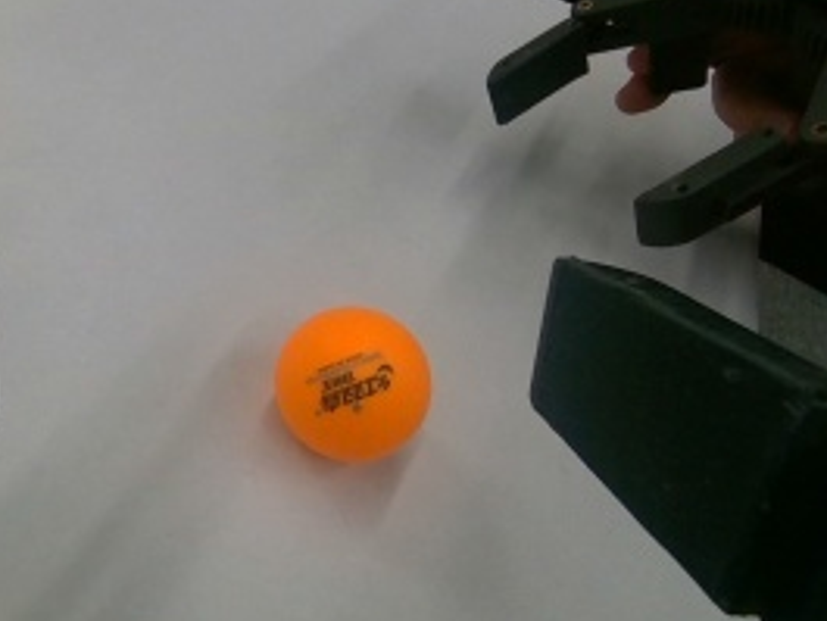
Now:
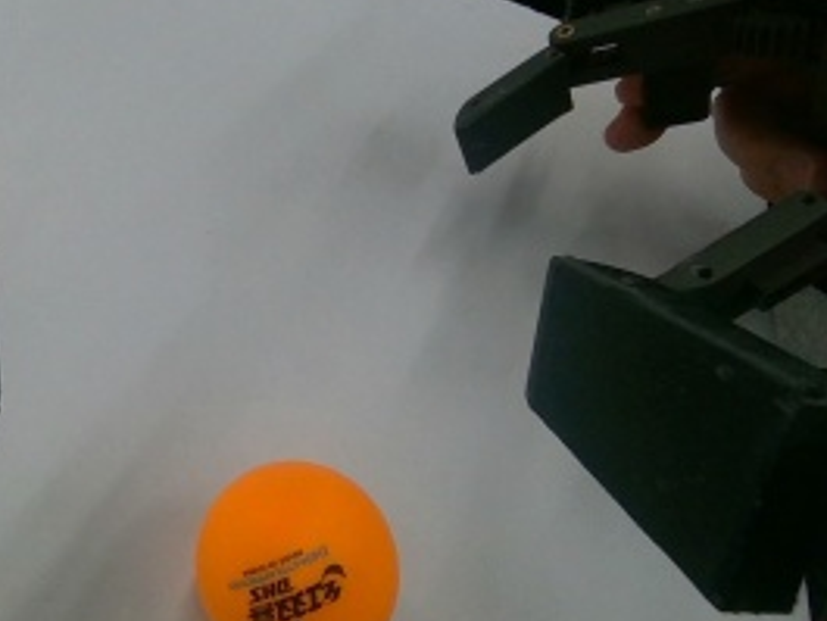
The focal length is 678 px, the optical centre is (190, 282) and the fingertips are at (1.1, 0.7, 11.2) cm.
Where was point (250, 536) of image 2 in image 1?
[320, 350]
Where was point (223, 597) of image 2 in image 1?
[300, 392]
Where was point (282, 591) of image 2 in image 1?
[347, 381]
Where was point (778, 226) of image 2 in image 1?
[742, 154]
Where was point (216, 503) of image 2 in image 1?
[289, 339]
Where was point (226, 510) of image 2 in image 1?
[298, 340]
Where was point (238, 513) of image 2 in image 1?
[312, 334]
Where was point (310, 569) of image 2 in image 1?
[368, 366]
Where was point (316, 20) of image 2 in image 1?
out of view
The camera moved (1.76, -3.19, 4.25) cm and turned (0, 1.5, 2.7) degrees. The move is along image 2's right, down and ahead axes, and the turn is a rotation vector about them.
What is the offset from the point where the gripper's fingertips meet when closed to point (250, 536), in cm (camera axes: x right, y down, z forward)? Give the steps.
In image 1: (320, 350)
Lens distortion: small
Without the rotation = (320, 350) rotated by (0, -1.5, -2.7) degrees = (305, 344)
Parallax in y = 344 − 536 = -192 px
Pixels from centre = 344 − 282 = 62 px
Depth = (focal length × move down − pixels from centre × move ahead) / parallax = (678 × (-3.19) − 62 × 4.25) / (-192) = (-2162.82 − 263.5) / (-192) = -2426.32 / (-192) = 12.6 cm
Right of the camera = (x − centre x) × depth / focal length = (250 − 190) × 12.6 / 678 = 1.1 cm
Down from the camera = (y − centre y) × depth / focal length = (536 − 282) × 12.6 / 678 = 4.7 cm
From the fingertips = (right, down, depth) − fingertips = (1.1, 4.7, 12.6) − (1.1, 0.7, 11.2) = (0.0, 4.0, 1.4) cm
If I closed now, would that point be between the fingertips? no
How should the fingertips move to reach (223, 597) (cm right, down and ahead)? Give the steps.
In image 1: (300, 392)
Lens distortion: small
Without the rotation = (300, 392) rotated by (0, -1.5, -2.7) degrees = (287, 387)
Parallax in y = 387 − 597 = -210 px
Pixels from centre = 387 − 282 = 105 px
Depth = (focal length × move down − pixels from centre × move ahead) / parallax = (678 × (-3.19) − 105 × 4.25) / (-210) = (-2162.82 − 446.25) / (-210) = -2609.07 / (-210) = 12.4 cm
Right of the camera = (x − centre x) × depth / focal length = (223 − 190) × 12.4 / 678 = 0.6 cm
Down from the camera = (y − centre y) × depth / focal length = (597 − 282) × 12.4 / 678 = 5.8 cm
From the fingertips = (right, down, depth) − fingertips = (0.6, 5.8, 12.4) − (1.1, 0.7, 11.2) = (-0.5, 5.1, 1.2) cm
If I closed now, would that point be between the fingertips? no
